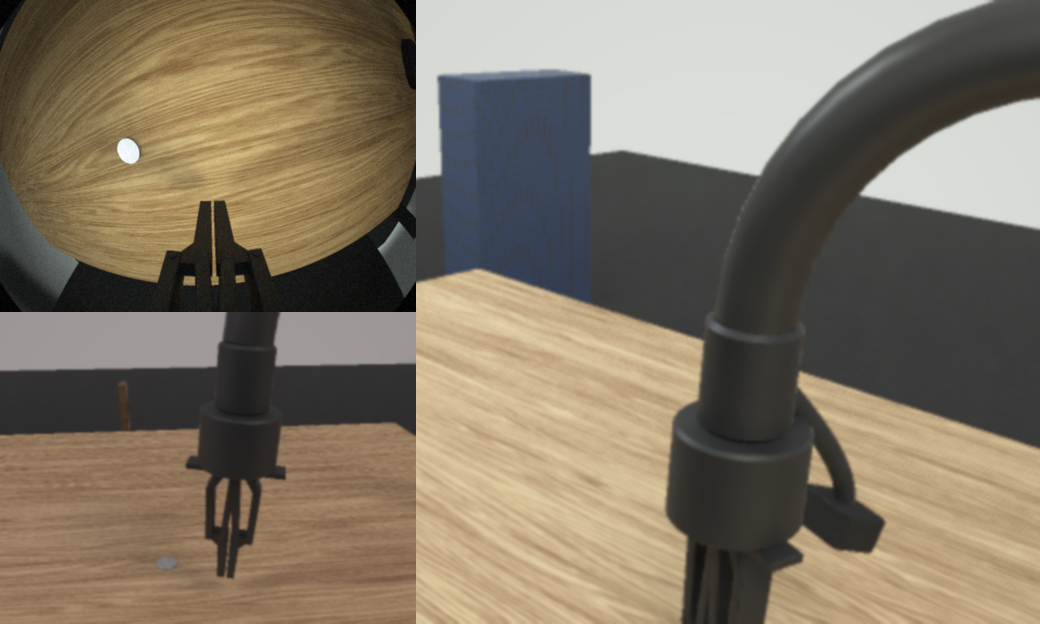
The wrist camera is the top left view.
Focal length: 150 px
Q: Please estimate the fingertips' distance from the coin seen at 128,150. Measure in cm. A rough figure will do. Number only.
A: 9
